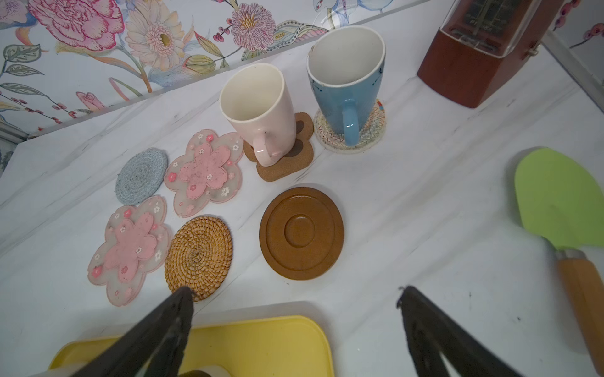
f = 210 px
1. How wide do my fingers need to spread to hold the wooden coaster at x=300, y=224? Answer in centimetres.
10.8
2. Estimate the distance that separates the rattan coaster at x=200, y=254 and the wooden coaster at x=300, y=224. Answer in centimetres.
15.0
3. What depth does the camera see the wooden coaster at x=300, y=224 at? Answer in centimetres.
27.4
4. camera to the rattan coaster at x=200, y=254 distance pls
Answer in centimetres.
29.8
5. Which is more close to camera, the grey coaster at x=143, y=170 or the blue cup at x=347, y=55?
blue cup
